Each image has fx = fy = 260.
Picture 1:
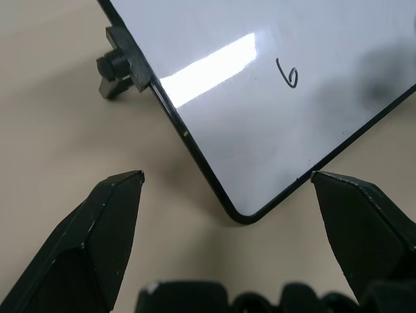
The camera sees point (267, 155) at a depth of 0.138 m.
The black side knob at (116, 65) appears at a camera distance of 0.117 m.
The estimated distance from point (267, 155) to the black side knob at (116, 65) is 0.087 m.
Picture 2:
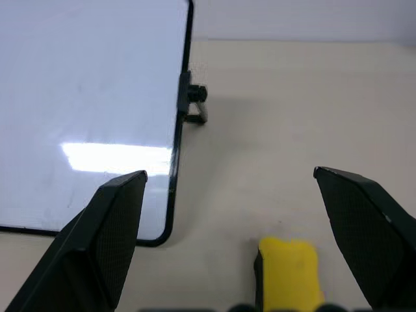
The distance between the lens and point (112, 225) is 0.070 m.
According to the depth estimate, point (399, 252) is 0.060 m from the camera.
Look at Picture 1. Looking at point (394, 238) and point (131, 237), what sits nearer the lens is point (394, 238).
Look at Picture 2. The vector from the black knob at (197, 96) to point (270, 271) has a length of 0.136 m.
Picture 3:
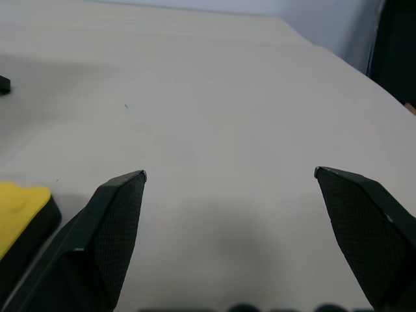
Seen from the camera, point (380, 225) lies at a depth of 0.066 m.
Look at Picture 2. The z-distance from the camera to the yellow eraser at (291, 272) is 0.174 m.
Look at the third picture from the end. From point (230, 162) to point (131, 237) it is 0.061 m.
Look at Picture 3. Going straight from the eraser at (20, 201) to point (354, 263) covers 0.136 m.
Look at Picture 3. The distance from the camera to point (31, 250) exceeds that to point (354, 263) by 0.036 m.
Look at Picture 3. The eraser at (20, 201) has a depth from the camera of 0.116 m.
